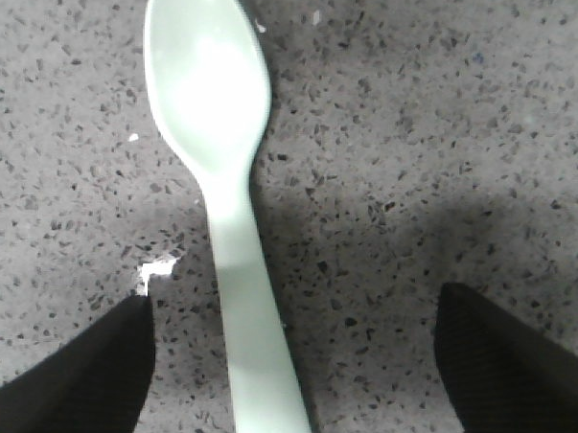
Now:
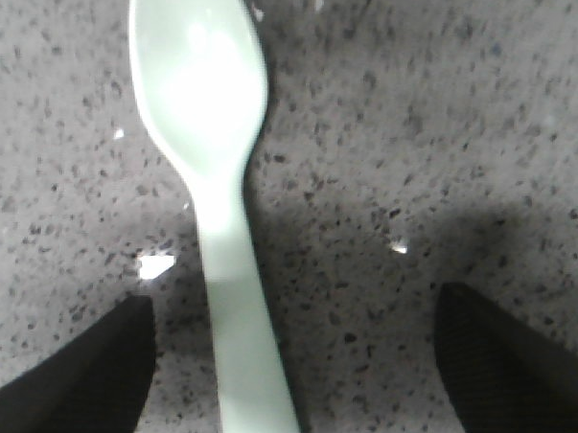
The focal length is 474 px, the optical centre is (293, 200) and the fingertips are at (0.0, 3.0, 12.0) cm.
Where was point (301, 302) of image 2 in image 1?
[304, 289]
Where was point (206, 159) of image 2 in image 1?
[215, 158]
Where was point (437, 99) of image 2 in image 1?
[426, 102]
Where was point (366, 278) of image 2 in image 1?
[365, 266]
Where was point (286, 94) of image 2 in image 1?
[287, 99]
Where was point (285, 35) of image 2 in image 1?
[285, 47]
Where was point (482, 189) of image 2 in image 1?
[470, 182]
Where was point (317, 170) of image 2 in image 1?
[318, 168]
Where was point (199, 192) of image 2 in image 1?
[210, 188]
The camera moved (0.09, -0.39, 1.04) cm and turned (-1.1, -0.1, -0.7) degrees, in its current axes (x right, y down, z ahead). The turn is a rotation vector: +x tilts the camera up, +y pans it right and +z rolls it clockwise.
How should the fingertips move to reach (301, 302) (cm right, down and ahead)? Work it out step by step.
Match in image 1: (304, 289)
Lens distortion: small
Without the rotation = (304, 289) rotated by (1.1, 0.1, 0.7) degrees = (304, 280)
Shift in y = 280 - 302 = -22 px
Pixels from centre = 280 - 200 = 80 px
Depth = (focal length * move down - pixels from centre * move ahead) / shift = (474 * (-0.39) - 80 * 1.04) / (-22) = (-184.86 - 83.2) / (-22) = -268.06 / (-22) = 12.2 cm
Right of the camera = (x - centre x) * depth / focal length = (301 - 293) * 12.2 / 474 = 0.2 cm
Down from the camera = (y - centre y) * depth / focal length = (302 - 200) * 12.2 / 474 = 2.6 cm
From the fingertips = (right, down, depth) - fingertips = (0.2, 2.6, 12.2) - (0.0, 3.0, 12.0) = (0.2, -0.4, 0.2) cm
Between the fingers? yes
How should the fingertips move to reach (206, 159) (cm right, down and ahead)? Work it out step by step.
Match in image 1: (215, 158)
Lens distortion: small
Without the rotation = (215, 158) rotated by (1.1, 0.1, 0.7) degrees = (216, 148)
Shift in y = 148 - 159 = -11 px
Pixels from centre = 148 - 200 = -52 px
Depth = (focal length * move down - pixels from centre * move ahead) / shift = (474 * (-0.39) - (-52) * 1.04) / (-11) = (-184.86 - (-54.08)) / (-11) = -130.78 / (-11) = 11.9 cm
Right of the camera = (x - centre x) * depth / focal length = (206 - 293) * 11.9 / 474 = -2.2 cm
Down from the camera = (y - centre y) * depth / focal length = (159 - 200) * 11.9 / 474 = -1.0 cm
From the fingertips = (right, down, depth) - fingertips = (-2.2, -1.0, 11.9) - (0.0, 3.0, 12.0) = (-2.2, -4.0, -0.1) cm
Between the fingers? no
